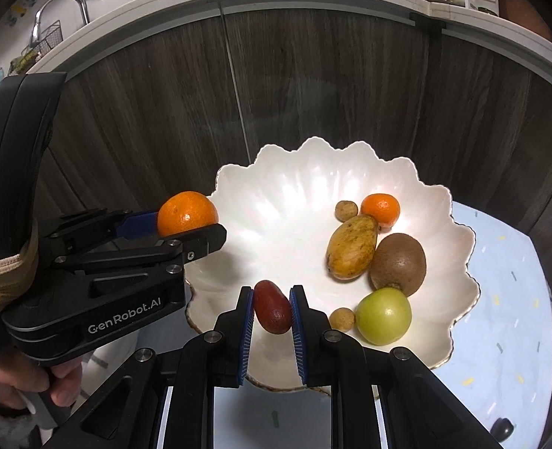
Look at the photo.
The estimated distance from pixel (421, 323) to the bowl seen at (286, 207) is 0.201 meters.
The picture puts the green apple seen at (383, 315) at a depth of 0.149 meters.
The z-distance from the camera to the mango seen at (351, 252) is 0.196 meters.
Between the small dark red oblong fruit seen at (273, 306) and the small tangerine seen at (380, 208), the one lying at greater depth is the small tangerine.
